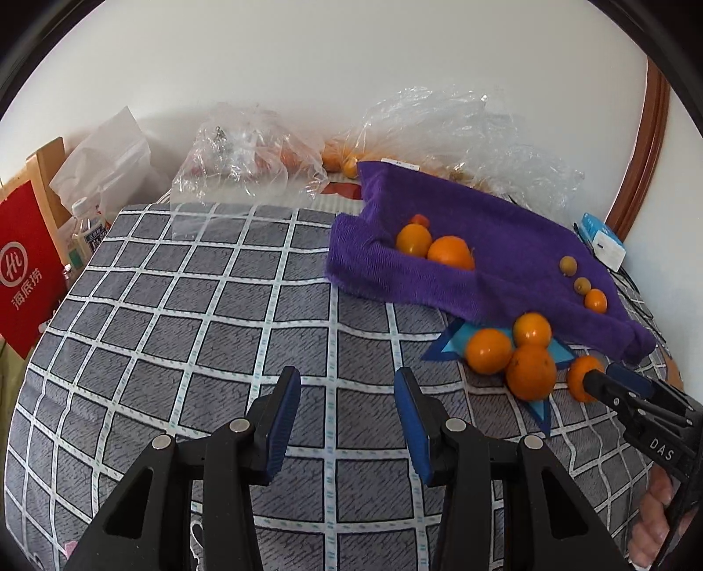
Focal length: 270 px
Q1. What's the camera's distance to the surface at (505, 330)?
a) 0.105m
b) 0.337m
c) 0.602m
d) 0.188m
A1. d

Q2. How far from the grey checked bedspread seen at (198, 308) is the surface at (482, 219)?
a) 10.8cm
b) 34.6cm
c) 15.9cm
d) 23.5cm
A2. b

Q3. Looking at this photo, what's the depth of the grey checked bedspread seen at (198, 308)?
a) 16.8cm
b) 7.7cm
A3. a

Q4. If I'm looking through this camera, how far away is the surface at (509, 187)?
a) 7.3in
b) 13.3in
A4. b

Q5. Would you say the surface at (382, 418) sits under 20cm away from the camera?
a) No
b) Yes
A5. b

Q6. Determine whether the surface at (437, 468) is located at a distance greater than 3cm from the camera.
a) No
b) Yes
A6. b

